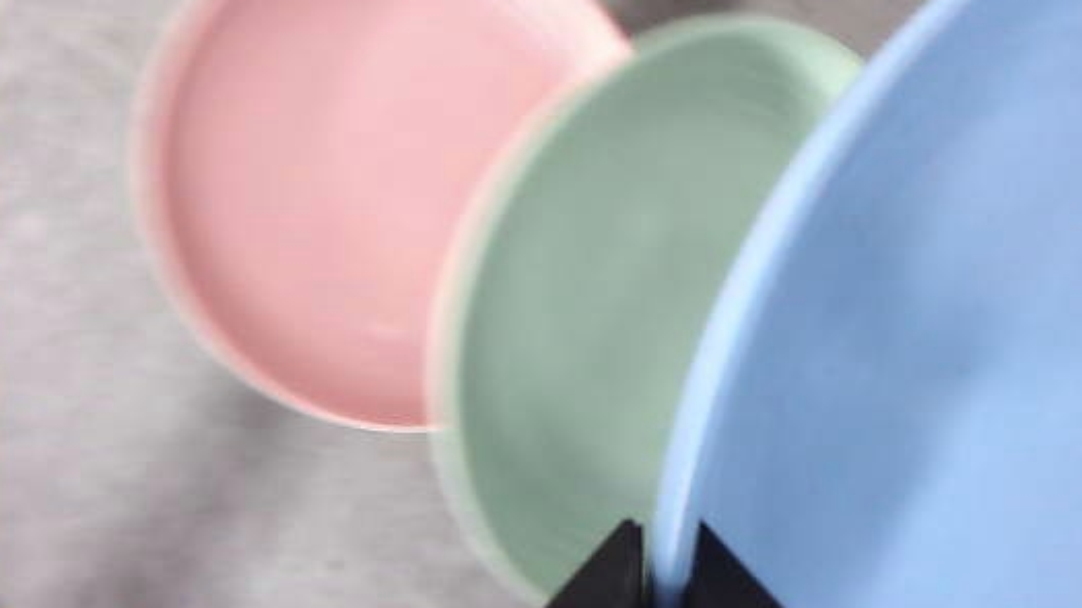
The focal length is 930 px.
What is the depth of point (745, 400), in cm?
13.1
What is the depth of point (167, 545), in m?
0.51
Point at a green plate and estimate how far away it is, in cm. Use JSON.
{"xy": [606, 242], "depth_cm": 28.6}
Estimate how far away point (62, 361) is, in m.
0.57
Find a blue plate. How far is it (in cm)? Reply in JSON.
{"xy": [986, 427], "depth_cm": 16.0}
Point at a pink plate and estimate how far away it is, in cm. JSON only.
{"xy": [341, 87], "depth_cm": 35.7}
